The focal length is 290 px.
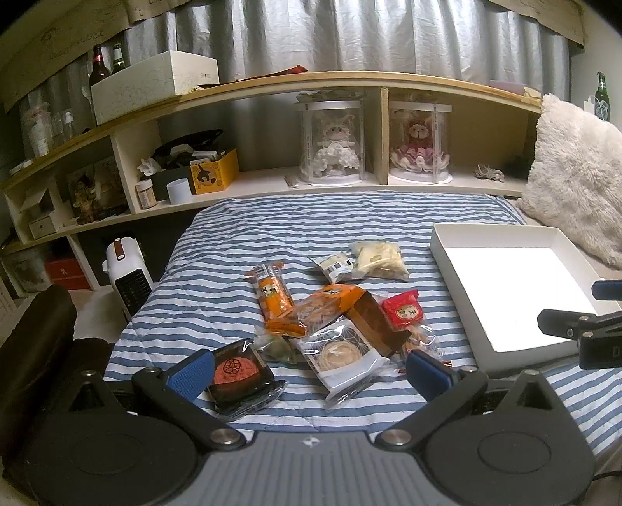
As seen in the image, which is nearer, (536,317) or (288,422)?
(288,422)

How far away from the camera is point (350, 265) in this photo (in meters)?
0.447

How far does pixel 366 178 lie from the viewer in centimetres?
72.3

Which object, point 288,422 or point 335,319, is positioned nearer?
point 288,422

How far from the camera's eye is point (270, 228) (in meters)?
0.551

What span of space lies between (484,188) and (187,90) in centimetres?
82.1

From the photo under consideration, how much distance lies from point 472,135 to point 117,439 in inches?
43.93

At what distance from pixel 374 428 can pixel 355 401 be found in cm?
3.8

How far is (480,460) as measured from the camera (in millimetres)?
46

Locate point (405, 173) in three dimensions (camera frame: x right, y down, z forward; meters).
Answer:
(0.259, -0.299, 0.715)

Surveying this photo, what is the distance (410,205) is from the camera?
2.012ft

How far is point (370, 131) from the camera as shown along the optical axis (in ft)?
2.162

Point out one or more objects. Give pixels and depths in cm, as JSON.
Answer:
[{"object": "blue-and-white striped quilt", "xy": [233, 222], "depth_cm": 58.9}, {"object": "yellow box", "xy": [214, 171], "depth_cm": 72.9}]

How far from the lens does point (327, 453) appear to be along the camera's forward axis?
56 mm

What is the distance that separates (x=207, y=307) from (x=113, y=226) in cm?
65.5

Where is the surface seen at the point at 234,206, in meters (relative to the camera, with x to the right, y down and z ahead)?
(-0.177, -0.185, 0.656)

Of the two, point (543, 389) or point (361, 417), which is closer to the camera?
point (543, 389)

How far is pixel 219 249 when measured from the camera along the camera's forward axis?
1.663ft
